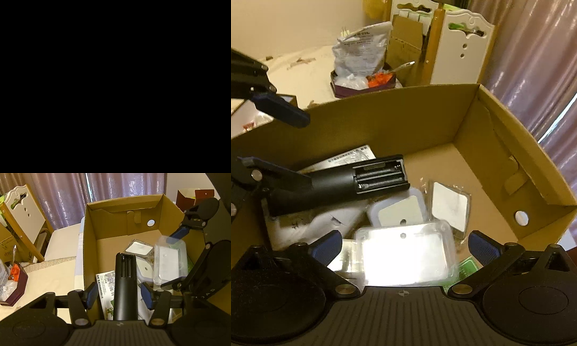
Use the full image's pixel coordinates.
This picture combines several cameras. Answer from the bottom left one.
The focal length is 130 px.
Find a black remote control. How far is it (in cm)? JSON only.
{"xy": [126, 281], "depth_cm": 21.0}
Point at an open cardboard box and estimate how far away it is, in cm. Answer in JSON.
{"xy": [123, 224], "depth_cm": 36.1}
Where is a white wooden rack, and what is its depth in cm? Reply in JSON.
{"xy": [23, 211], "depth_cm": 65.2}
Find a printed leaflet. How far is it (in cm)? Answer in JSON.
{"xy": [105, 281], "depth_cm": 23.4}
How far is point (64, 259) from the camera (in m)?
0.69
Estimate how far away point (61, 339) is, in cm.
4.4
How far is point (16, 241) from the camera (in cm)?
62.5
